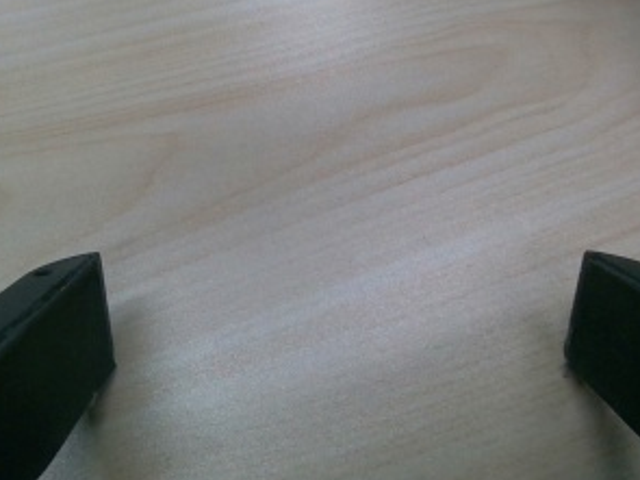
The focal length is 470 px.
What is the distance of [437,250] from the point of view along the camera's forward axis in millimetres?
112

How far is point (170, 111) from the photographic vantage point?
0.124 m

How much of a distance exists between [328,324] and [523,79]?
92 mm

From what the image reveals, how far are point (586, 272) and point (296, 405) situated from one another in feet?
0.197

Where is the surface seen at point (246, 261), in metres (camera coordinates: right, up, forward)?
(-0.017, -0.005, 0.108)

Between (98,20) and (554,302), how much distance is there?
0.475 ft

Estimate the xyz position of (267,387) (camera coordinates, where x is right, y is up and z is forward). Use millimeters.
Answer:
(-11, -30, 96)

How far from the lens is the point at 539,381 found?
0.331 feet

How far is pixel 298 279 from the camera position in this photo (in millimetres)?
107

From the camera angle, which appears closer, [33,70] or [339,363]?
[339,363]

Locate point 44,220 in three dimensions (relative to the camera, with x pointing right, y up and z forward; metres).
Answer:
(-0.066, 0.005, 0.108)

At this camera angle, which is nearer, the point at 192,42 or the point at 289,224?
the point at 289,224

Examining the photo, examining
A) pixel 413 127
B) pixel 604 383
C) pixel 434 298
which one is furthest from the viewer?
pixel 413 127

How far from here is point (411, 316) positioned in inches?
4.13

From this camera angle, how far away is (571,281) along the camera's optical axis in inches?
4.37

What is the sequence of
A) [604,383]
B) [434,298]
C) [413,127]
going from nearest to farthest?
[604,383] < [434,298] < [413,127]

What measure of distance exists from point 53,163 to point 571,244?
12.8cm

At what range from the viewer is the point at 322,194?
0.117 metres

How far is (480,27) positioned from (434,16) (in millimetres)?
14

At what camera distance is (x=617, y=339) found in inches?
3.16

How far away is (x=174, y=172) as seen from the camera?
11.6 cm

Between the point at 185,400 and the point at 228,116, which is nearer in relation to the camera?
the point at 185,400
